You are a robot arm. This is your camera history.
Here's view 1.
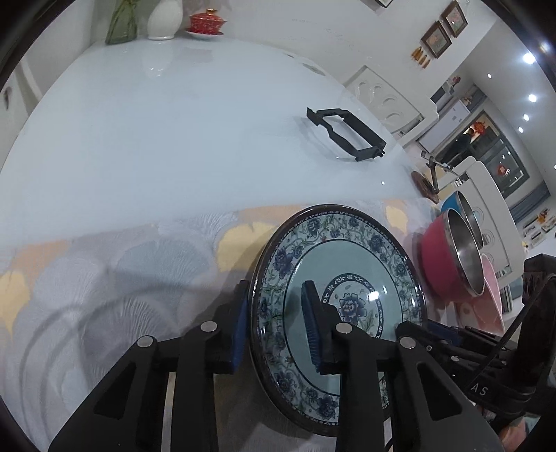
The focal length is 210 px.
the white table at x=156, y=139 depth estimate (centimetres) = 16
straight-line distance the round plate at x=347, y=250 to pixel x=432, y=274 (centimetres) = 13
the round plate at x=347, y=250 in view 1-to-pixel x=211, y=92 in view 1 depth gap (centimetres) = 7
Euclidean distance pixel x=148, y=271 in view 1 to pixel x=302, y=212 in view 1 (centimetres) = 11
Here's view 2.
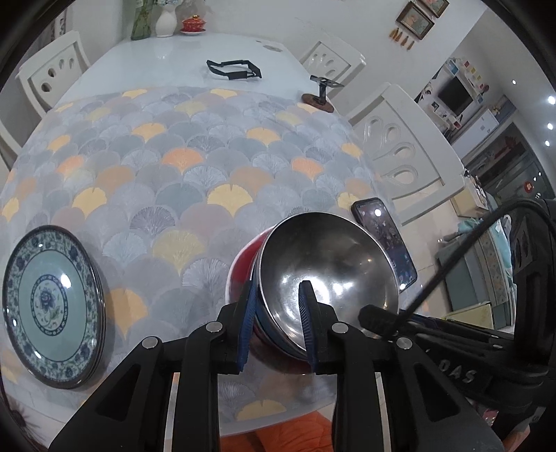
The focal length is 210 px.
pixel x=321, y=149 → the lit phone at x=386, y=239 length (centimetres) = 20
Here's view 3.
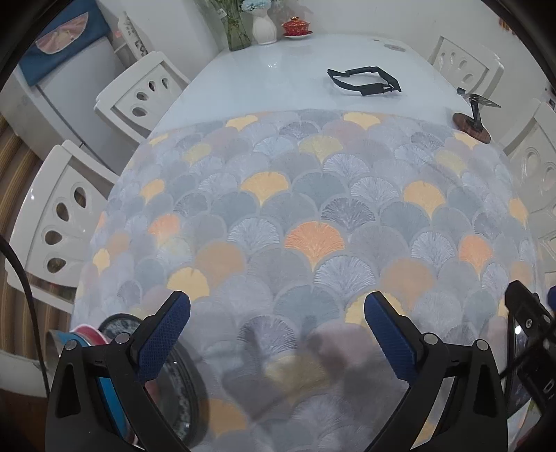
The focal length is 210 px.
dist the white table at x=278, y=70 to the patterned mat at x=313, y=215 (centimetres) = 44
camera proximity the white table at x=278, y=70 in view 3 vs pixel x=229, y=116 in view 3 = pixel x=229, y=116 in view 3
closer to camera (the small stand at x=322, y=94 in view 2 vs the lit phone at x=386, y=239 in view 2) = lit phone
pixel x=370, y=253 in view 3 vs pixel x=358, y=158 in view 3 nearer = pixel x=370, y=253 in view 3
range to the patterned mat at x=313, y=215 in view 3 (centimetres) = 22
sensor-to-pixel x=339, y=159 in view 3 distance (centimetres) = 24
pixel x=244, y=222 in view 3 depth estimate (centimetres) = 23
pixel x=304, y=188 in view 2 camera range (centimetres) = 31
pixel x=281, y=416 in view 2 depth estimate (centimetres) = 17
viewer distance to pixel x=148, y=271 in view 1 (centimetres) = 11
